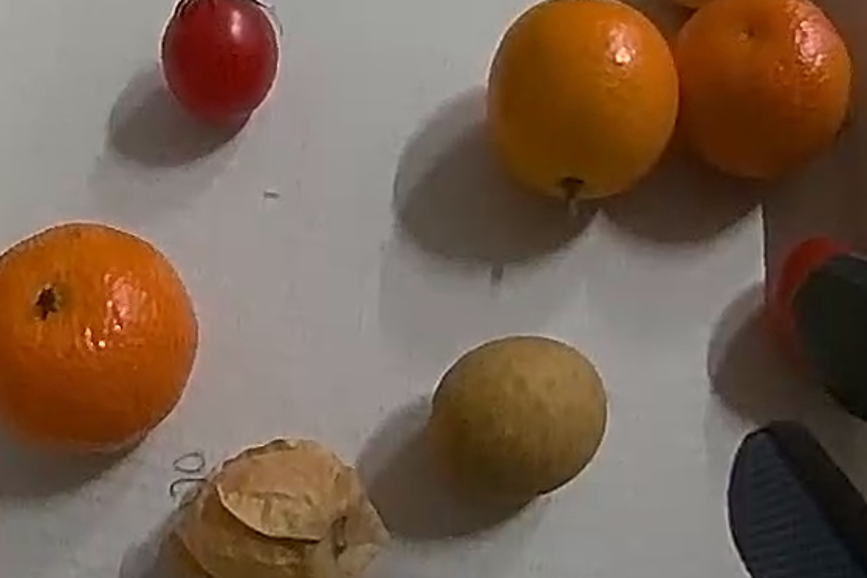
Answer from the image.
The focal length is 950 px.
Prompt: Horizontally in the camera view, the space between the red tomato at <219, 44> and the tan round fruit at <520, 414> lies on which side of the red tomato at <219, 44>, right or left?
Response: Right.

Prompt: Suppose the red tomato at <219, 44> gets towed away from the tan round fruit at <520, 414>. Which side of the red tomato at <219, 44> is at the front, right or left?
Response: Left.

